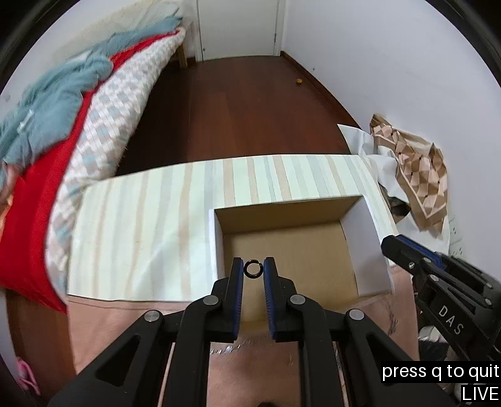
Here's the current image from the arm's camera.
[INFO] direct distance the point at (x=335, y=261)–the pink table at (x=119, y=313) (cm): 30.3
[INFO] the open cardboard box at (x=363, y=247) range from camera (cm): 20.9
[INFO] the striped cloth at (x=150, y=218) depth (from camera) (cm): 25.9
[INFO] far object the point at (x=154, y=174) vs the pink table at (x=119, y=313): point at (x=154, y=174)
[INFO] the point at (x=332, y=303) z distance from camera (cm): 21.4
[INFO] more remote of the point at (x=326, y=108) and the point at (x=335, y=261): point at (x=326, y=108)
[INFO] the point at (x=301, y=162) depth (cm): 31.3
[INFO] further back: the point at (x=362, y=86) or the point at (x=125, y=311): point at (x=362, y=86)
